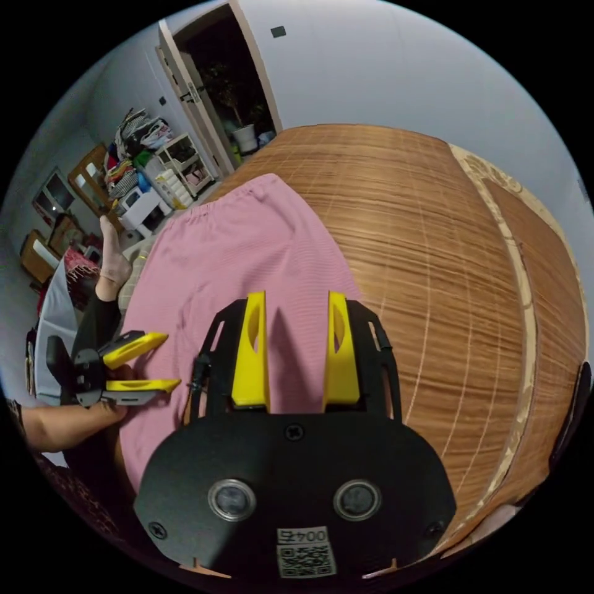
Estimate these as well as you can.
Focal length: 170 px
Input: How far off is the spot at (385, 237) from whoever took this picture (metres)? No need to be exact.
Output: 0.25
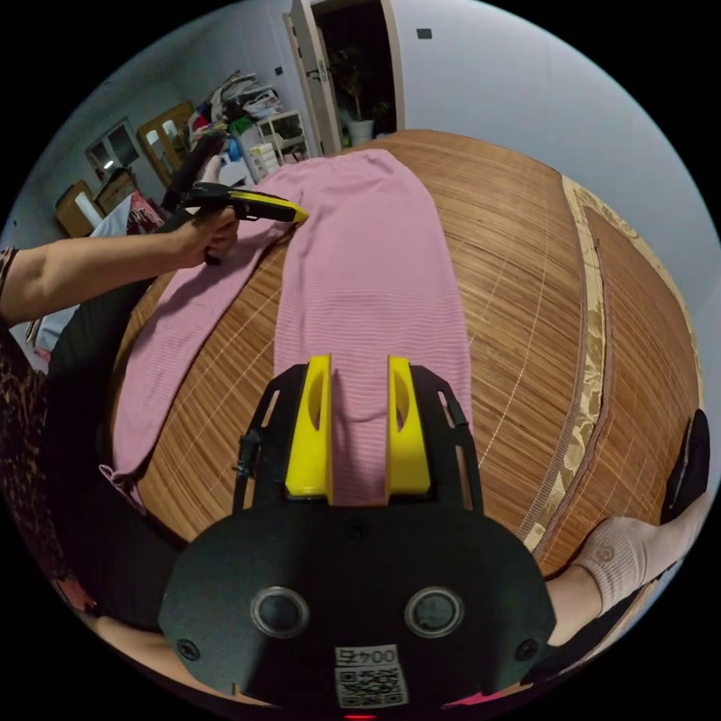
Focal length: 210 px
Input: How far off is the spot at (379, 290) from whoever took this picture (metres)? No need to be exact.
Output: 0.25
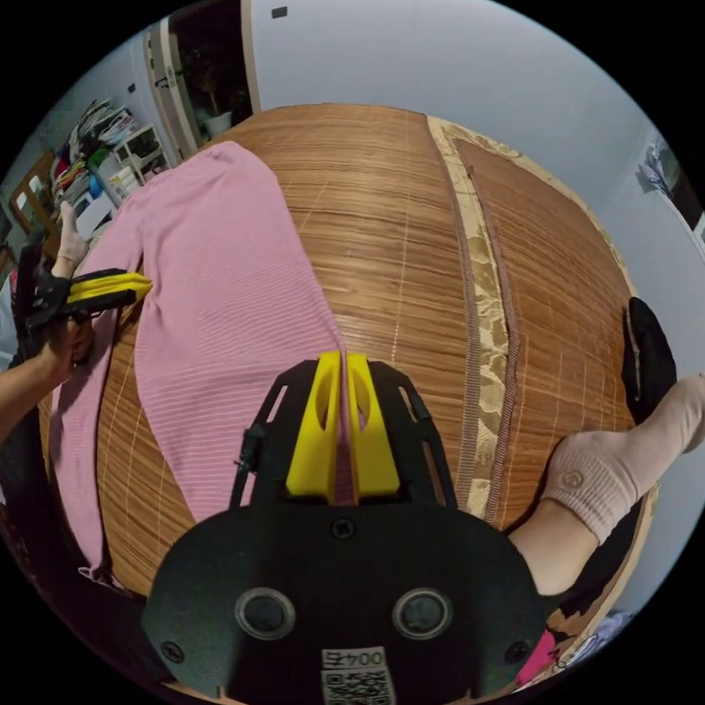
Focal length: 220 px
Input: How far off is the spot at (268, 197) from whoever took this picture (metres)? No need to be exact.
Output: 0.28
